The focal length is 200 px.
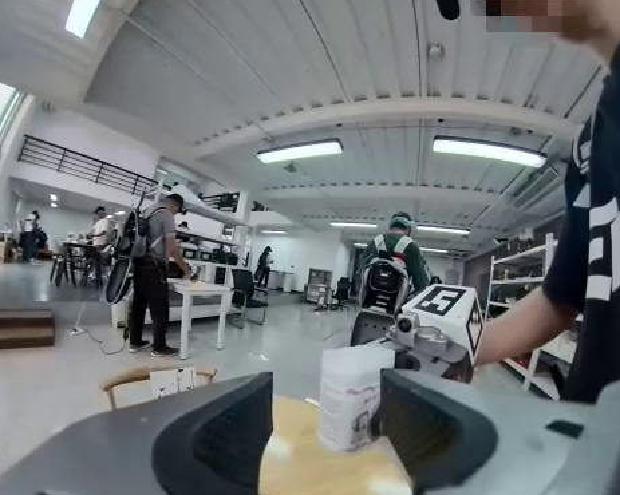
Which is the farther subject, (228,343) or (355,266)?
(355,266)

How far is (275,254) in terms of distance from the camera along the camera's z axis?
5.460 metres

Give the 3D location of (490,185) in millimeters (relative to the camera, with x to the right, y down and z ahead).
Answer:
(2922, -1127, 2571)

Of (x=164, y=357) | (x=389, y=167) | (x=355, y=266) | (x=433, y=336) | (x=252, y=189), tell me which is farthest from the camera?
(x=355, y=266)

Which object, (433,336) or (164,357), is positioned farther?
(164,357)

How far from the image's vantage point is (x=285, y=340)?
2.858 m

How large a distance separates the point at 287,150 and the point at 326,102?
727 mm

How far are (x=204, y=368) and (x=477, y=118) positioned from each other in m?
2.694

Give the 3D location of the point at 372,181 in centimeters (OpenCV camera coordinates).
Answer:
(115.1, -125.7, 361.6)

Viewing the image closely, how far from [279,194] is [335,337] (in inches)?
129.13

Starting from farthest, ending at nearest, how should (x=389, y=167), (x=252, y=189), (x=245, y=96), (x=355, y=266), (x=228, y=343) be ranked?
1. (x=355, y=266)
2. (x=252, y=189)
3. (x=389, y=167)
4. (x=228, y=343)
5. (x=245, y=96)

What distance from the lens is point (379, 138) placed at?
8.000ft

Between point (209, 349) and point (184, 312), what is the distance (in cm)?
66.8

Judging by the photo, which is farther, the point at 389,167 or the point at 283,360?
the point at 389,167

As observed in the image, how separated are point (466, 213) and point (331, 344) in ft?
12.988

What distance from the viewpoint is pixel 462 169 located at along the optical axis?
2.494 m

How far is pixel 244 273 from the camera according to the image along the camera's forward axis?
350.3cm

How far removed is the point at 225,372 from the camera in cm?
169.9

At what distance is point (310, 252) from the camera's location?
5228 millimetres

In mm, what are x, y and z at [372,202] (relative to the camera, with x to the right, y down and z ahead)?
(1394, -1029, 4390)

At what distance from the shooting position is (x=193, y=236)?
2943 millimetres

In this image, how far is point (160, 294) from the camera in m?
1.677

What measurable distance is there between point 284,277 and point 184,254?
276.9cm
